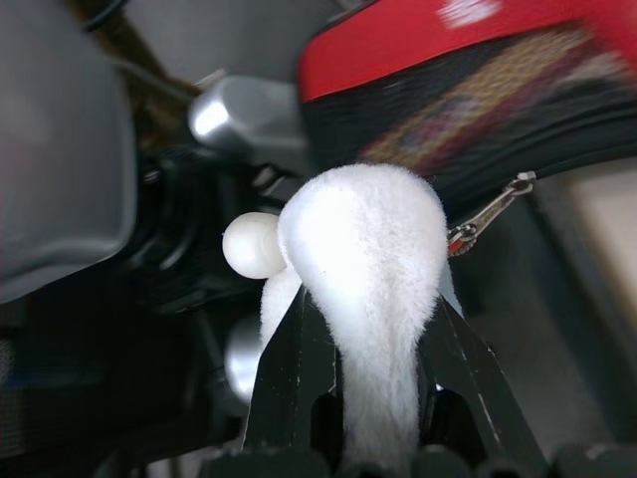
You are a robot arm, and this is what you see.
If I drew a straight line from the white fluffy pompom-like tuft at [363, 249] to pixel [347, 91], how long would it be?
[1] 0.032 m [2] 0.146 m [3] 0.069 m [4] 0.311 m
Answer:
[2] 0.146 m
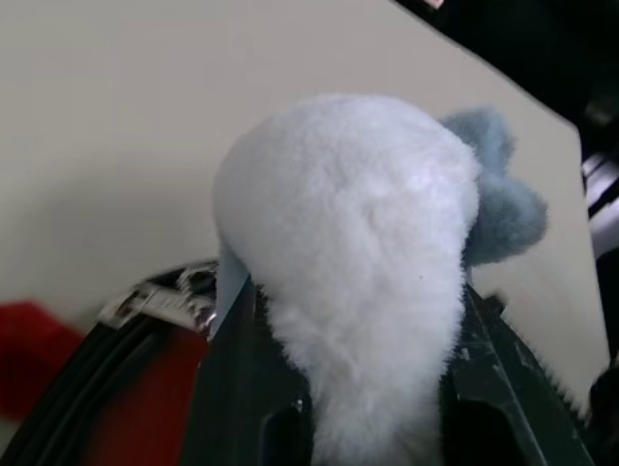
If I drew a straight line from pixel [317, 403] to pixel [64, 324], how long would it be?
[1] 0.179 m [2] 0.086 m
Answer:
[2] 0.086 m
